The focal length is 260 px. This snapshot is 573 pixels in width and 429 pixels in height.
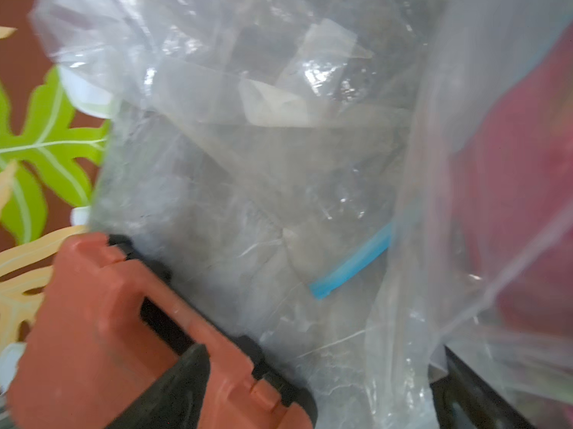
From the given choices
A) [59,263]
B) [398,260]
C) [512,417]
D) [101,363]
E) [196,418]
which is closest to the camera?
[512,417]

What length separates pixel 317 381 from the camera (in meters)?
0.207

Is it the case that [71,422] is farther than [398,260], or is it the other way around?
[71,422]

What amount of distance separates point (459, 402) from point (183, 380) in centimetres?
8.4

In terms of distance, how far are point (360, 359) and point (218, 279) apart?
14.3 cm

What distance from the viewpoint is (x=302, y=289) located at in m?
0.216

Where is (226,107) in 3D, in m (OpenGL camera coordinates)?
(-0.056, 0.097, -0.256)

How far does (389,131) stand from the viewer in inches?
7.46

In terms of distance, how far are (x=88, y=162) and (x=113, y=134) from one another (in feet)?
0.205

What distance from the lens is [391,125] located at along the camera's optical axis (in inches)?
7.43

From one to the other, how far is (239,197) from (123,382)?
165mm

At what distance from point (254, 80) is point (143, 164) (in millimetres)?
154

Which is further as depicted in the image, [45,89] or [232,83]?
[45,89]

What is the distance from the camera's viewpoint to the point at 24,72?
0.288 m

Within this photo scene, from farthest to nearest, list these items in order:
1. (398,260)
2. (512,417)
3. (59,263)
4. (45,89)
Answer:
1. (45,89)
2. (59,263)
3. (398,260)
4. (512,417)

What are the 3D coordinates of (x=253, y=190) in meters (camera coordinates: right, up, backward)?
(-0.029, 0.021, -0.240)

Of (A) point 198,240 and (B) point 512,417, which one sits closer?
(B) point 512,417

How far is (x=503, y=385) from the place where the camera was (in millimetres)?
151

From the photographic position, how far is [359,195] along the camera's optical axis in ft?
0.648

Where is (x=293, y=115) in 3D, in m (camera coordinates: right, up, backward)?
(0.008, 0.081, -0.225)

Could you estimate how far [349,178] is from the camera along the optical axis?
0.661ft

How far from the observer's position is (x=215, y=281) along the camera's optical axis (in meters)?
0.255

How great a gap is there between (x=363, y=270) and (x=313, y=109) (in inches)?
5.20
